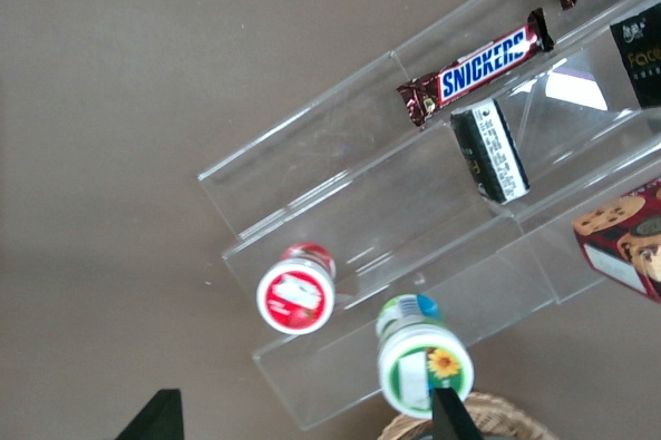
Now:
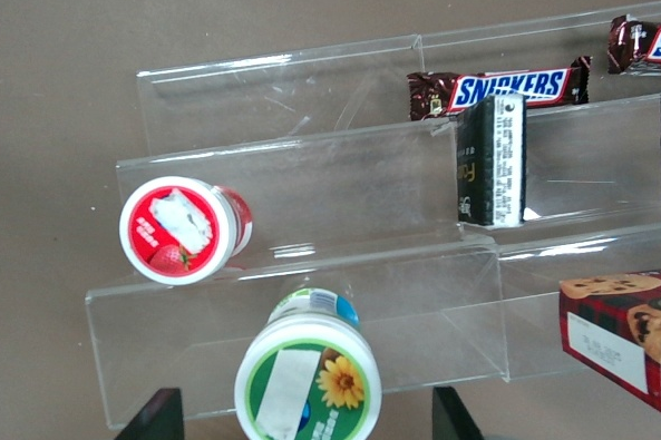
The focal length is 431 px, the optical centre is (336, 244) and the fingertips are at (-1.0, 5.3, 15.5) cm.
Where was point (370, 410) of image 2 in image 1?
[466, 372]
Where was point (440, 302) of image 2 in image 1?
[489, 269]
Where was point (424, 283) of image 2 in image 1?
[472, 262]
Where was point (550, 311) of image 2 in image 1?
[573, 243]
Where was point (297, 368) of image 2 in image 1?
[413, 365]
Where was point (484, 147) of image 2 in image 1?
[478, 148]
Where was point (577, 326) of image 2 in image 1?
[593, 254]
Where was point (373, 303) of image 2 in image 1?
[443, 289]
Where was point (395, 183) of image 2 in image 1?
[422, 186]
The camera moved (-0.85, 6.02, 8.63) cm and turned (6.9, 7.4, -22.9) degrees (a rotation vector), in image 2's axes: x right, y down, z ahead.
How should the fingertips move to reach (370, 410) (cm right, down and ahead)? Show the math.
Match in image 1: (466, 372)
Lens distortion: small
Corrected for the turn = (466, 372) rotated by (-6.9, -7.4, 22.9) degrees = (342, 457)
Shift in y = 457 - 410 = 47 px
Pixels from centre = 457 - 244 = 213 px
Depth = (focal length · move down - pixels from centre · move ahead) / shift = (431 · 6.02 - 213 · 8.63) / 47 = (2594.62 - 1838.19) / 47 = 756.43 / 47 = 16.1 cm
Right of the camera = (x - centre x) · depth / focal length = (370 - 336) · 16.1 / 431 = 1.3 cm
Down from the camera = (y - centre y) · depth / focal length = (410 - 244) · 16.1 / 431 = 6.2 cm
From the fingertips = (right, down, depth) - fingertips = (1.3, 6.2, 16.1) - (-1.0, 5.3, 15.5) = (2.3, 0.9, 0.6) cm
Between the fingers? maybe
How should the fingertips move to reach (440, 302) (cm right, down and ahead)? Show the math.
Match in image 1: (489, 269)
Lens distortion: small
Corrected for the turn = (489, 269) rotated by (-6.9, -7.4, 22.9) degrees = (401, 365)
Shift in y = 365 - 302 = 63 px
Pixels from centre = 365 - 244 = 121 px
Depth = (focal length · move down - pixels from centre · move ahead) / shift = (431 · 6.02 - 121 · 8.63) / 63 = (2594.62 - 1044.23) / 63 = 1550.39 / 63 = 24.6 cm
Right of the camera = (x - centre x) · depth / focal length = (440 - 336) · 24.6 / 431 = 5.9 cm
Down from the camera = (y - centre y) · depth / focal length = (302 - 244) · 24.6 / 431 = 3.3 cm
From the fingertips = (right, down, depth) - fingertips = (5.9, 3.3, 24.6) - (-1.0, 5.3, 15.5) = (6.9, -2.0, 9.1) cm
Between the fingers? no
